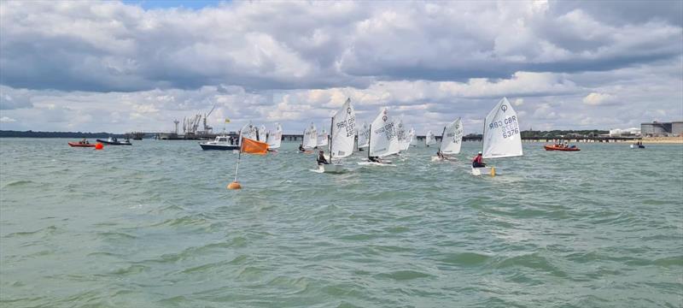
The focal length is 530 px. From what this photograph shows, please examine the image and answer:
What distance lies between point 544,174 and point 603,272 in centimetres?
3756

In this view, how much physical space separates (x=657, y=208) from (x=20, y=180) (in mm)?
39121

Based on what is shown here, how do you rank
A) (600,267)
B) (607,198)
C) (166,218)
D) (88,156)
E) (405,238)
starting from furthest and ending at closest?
1. (88,156)
2. (607,198)
3. (166,218)
4. (405,238)
5. (600,267)

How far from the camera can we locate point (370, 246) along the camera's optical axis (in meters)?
16.0

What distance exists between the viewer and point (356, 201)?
27.5 meters

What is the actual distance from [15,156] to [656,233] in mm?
79905

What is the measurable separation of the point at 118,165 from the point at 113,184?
2247 cm

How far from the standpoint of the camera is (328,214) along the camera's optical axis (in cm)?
2286

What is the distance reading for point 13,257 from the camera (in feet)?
46.9

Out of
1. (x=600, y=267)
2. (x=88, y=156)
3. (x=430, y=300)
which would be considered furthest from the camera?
(x=88, y=156)

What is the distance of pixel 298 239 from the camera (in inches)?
677

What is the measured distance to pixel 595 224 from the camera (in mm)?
20281

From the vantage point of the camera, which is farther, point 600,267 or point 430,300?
point 600,267

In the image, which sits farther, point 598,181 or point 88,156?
point 88,156

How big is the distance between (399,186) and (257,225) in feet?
55.9

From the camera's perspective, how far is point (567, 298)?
36.1ft

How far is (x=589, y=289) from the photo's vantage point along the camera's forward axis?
11578 millimetres

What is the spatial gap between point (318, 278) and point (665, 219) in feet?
53.7

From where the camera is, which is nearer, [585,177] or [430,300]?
[430,300]

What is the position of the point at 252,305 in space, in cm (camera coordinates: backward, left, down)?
(-1042, 176, 298)

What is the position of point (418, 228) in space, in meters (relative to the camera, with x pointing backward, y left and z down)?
(-19.30, -2.82, 2.72)

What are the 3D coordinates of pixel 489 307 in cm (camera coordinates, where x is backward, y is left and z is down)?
(-1041, -291, 301)

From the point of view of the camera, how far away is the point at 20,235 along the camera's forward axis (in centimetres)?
1728
